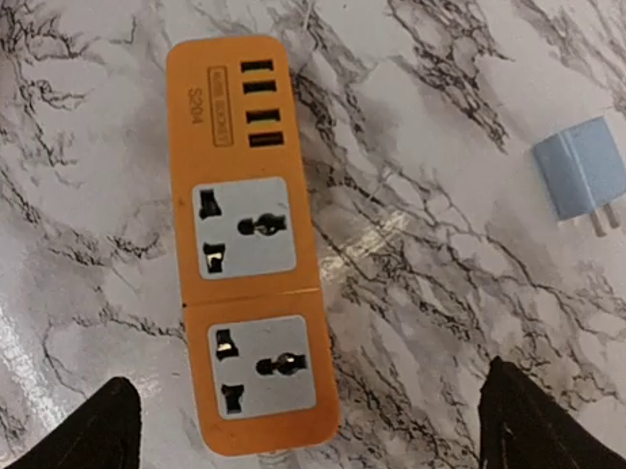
Prompt: If the robot kept only the right half of the image, would the plug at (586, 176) still be visible?
Response: yes

Prompt: If the plug's image x-coordinate (increasing rightward) were mistakenly reported using the orange power strip's, would the value be too small or too large?
Response: too small

Prompt: Starting a slow upward pan at the bottom of the picture, which would a viewer see before the other: the orange power strip or the plug?
Response: the orange power strip

